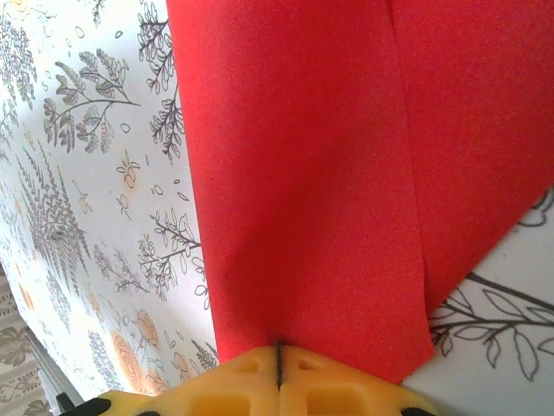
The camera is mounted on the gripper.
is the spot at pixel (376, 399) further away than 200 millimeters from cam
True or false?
False.
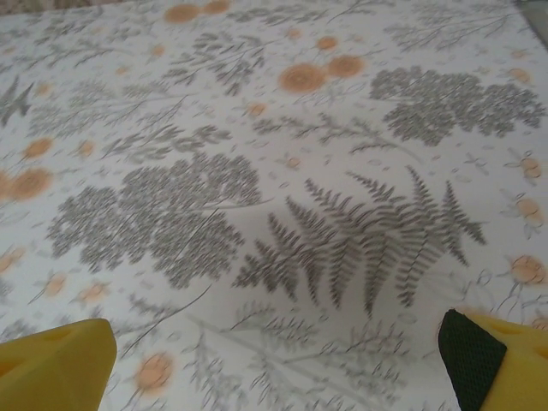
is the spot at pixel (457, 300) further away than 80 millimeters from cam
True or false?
True.
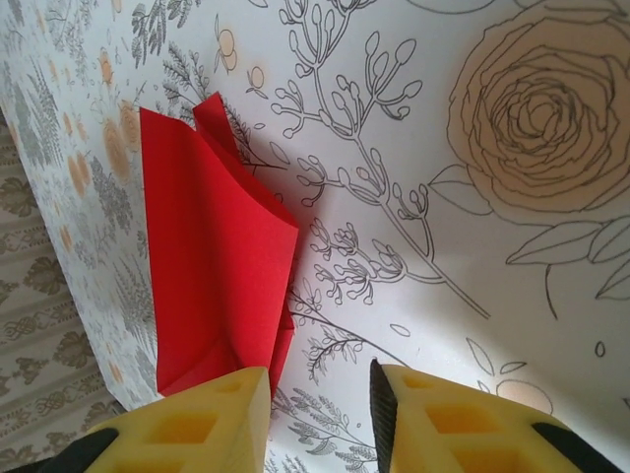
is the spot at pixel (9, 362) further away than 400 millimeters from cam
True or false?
True.
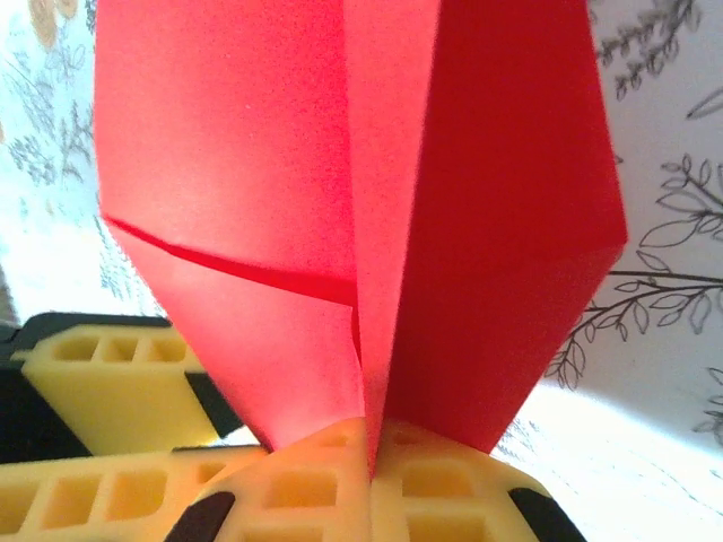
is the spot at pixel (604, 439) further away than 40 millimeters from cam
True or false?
True.
